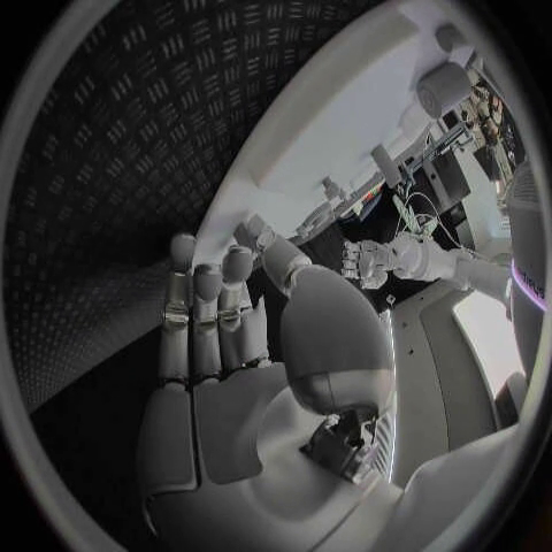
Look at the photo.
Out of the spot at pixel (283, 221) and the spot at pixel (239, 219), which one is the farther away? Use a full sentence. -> Looking at the spot at pixel (283, 221) and the spot at pixel (239, 219), the one further back is the spot at pixel (283, 221).
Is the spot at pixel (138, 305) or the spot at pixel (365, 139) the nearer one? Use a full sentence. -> Looking at the spot at pixel (138, 305) and the spot at pixel (365, 139), the camera sits closer to the spot at pixel (365, 139).
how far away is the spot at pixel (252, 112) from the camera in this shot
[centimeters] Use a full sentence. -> Measured from the camera, the spot at pixel (252, 112) is 5.7 cm away.
